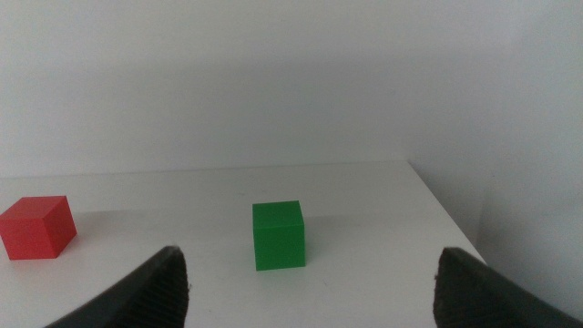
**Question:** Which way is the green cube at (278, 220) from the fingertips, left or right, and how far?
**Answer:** Left 19 millimetres.

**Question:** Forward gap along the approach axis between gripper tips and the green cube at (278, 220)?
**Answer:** 260 millimetres.

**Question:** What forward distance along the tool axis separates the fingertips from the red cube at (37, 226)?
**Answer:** 277 millimetres.

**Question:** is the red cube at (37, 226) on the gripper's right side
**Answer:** Nope.

